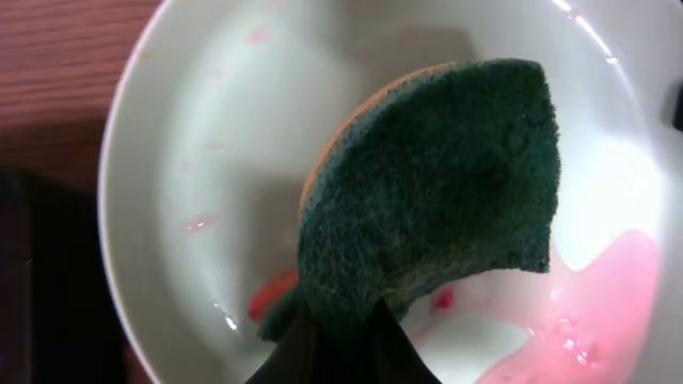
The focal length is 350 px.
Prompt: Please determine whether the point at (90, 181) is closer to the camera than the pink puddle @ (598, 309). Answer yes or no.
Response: No.

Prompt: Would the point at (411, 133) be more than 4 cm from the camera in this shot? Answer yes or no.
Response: Yes.

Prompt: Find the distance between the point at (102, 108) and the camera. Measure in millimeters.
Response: Approx. 150 mm.

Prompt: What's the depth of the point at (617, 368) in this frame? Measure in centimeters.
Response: Approx. 12.2 cm.

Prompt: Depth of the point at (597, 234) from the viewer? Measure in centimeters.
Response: Approx. 12.6 cm.

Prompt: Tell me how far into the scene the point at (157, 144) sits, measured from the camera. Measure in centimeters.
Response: Approx. 13.8 cm.

